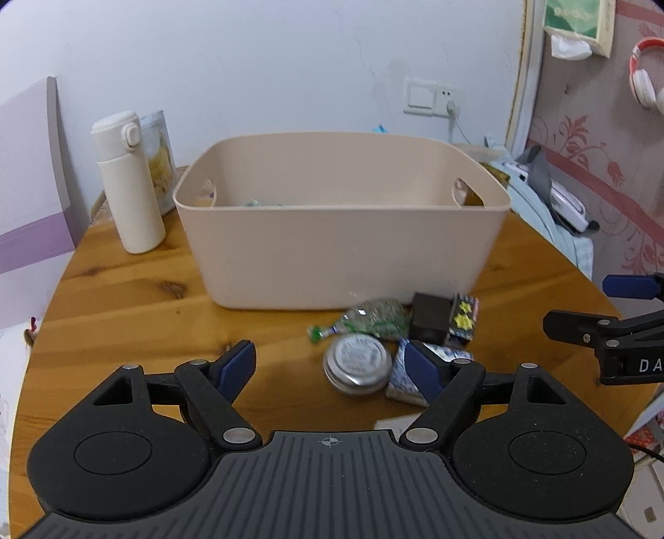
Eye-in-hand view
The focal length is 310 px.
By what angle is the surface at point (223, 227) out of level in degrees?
84°
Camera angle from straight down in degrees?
50°
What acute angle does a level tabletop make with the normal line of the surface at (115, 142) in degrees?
2°
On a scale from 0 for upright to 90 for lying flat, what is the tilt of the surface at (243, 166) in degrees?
7°
